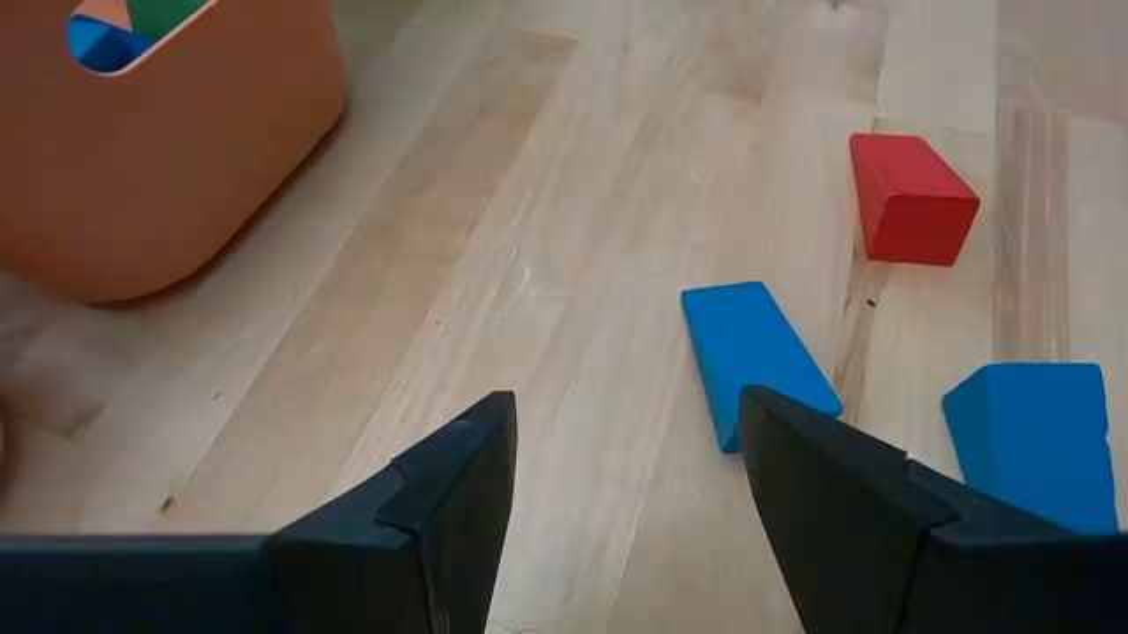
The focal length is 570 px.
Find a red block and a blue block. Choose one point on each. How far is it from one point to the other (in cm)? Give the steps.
Red block: pixel (919, 203), depth ≈ 18.9 cm
Blue block: pixel (749, 351), depth ≈ 17.9 cm
Offset in the image plane ≈ 7.8 cm
Depth offset = 18.9 − 17.9 = 1.0 cm
Total distance = √(offset in the image plane² + depth offset²) = √(7.8² + 1.0²) = 7.9 cm
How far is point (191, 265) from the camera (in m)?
0.214
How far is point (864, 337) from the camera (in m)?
0.193
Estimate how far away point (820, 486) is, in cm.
7.6
